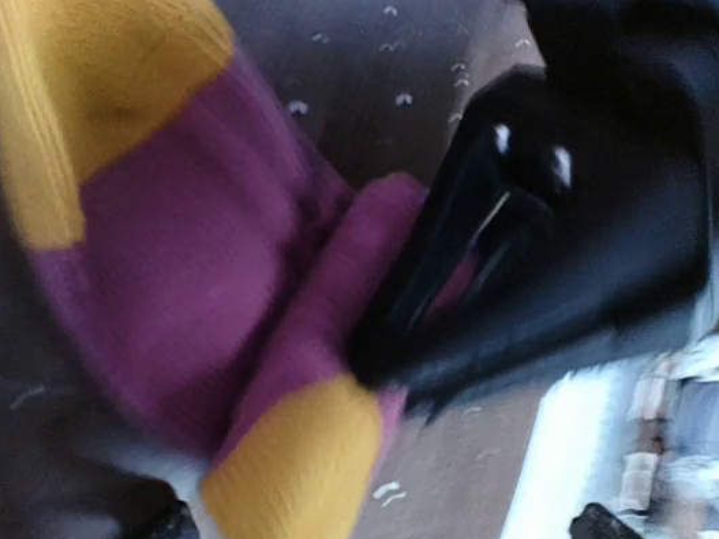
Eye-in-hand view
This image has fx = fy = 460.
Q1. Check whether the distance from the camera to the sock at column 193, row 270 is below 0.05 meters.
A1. no

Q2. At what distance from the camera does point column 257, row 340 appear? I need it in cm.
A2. 9.9 centimeters or so.

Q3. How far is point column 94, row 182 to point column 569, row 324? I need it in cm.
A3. Approximately 9.7 centimeters.

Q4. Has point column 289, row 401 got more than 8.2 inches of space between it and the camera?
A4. no

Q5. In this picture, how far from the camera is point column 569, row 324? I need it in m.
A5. Roughly 0.085 meters from the viewpoint.

